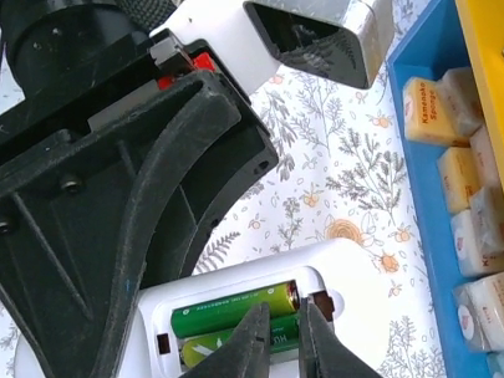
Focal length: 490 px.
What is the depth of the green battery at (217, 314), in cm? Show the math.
True span ≈ 4.4 cm
Endpoints: (171, 326), (297, 295)
Apparent span = √((297 - 171)² + (326 - 295)²) = 130 px
Distance from the camera = focal length × true span / apparent span = 490 × 4.4 / 130 = 16.6 cm
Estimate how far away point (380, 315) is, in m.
0.153
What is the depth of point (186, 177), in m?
0.197
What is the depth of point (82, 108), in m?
0.161
